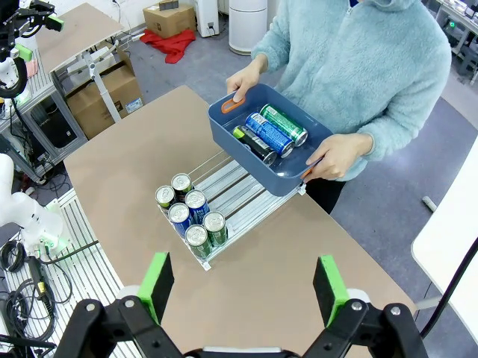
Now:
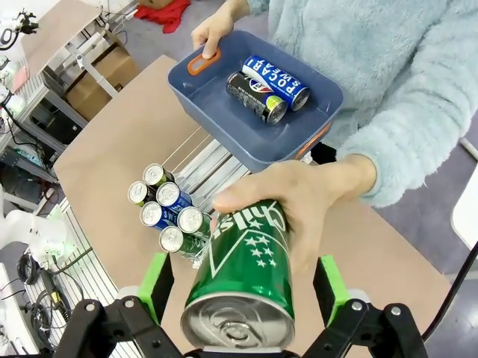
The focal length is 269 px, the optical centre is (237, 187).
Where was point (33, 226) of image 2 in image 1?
[35, 212]
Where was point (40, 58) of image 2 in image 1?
[56, 56]
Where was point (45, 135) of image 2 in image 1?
[40, 132]
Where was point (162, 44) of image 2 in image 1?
[163, 72]
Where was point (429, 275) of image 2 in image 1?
[393, 290]
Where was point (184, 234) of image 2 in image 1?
[208, 232]
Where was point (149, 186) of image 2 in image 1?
[175, 191]
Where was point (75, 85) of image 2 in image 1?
[78, 92]
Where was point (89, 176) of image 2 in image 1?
[103, 177]
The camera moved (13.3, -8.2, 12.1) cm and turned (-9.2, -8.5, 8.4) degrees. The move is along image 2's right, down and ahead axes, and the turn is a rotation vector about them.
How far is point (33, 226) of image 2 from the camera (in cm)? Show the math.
In image 1: (35, 212)
Lens distortion: too large to triangulate
Estimated depth ~ 73.4 cm
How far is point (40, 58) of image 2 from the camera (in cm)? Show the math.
In image 1: (56, 56)
Lens distortion: too large to triangulate
Estimated depth ~ 122.5 cm
